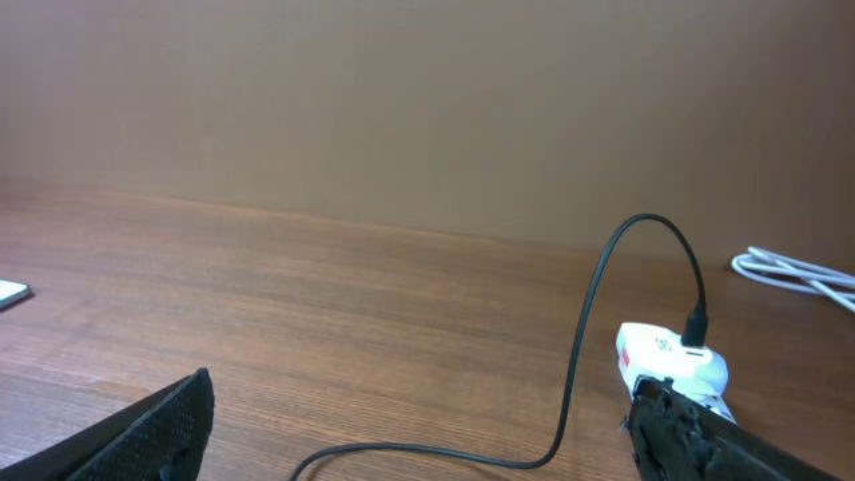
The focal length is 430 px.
teleop check: sideways distance from claw to the socket @ (668, 357)? (Unit: cm) Use signs: + is left.
-18.0
